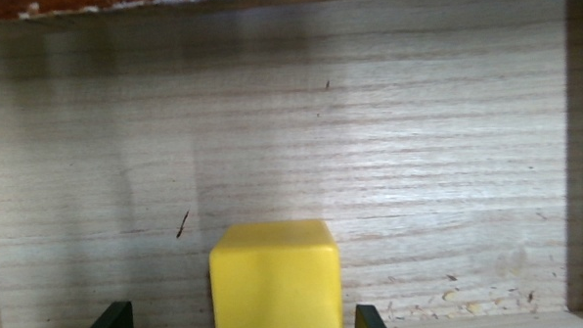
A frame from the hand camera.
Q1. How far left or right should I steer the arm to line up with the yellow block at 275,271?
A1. 1.2 cm to the right

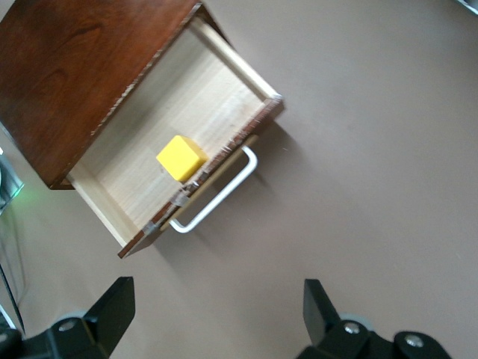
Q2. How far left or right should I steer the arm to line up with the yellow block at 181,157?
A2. 7.2 cm to the left

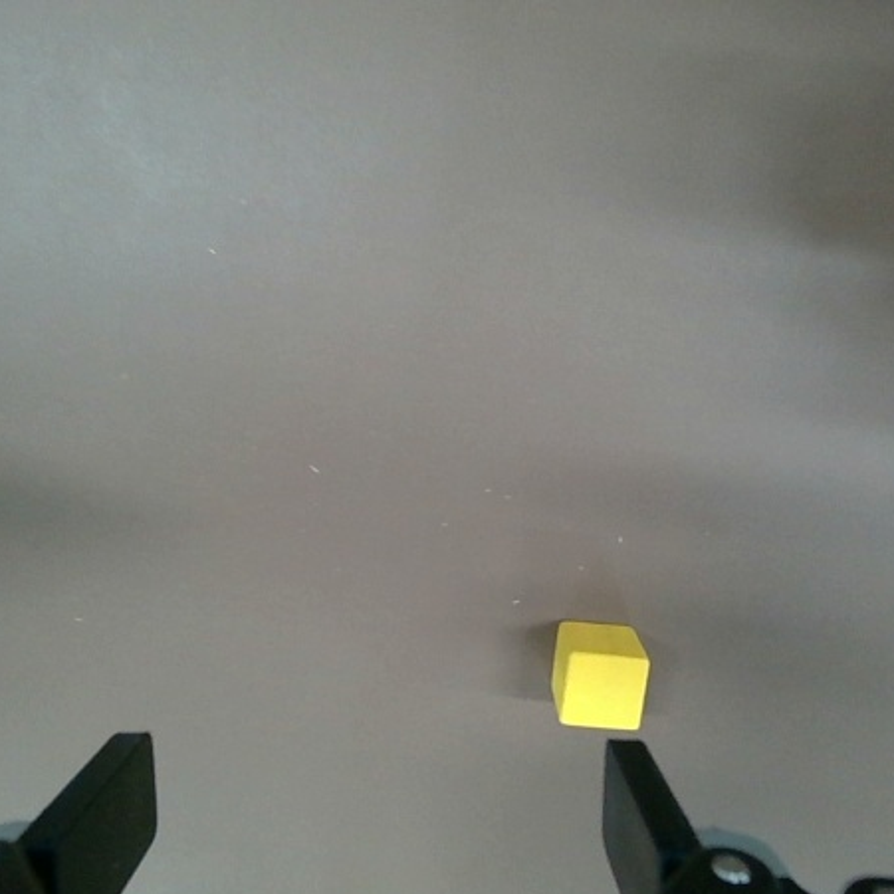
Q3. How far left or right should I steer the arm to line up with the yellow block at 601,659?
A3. 11.2 cm to the right

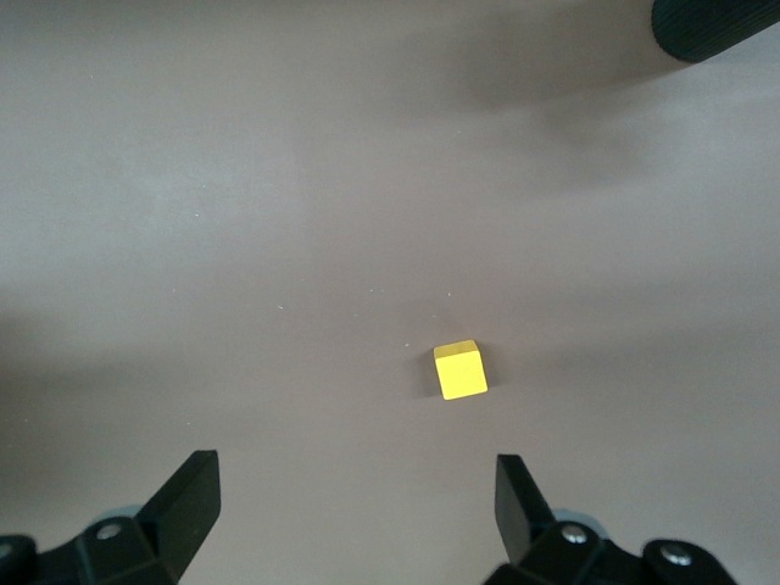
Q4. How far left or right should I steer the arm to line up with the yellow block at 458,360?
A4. 8.6 cm to the right

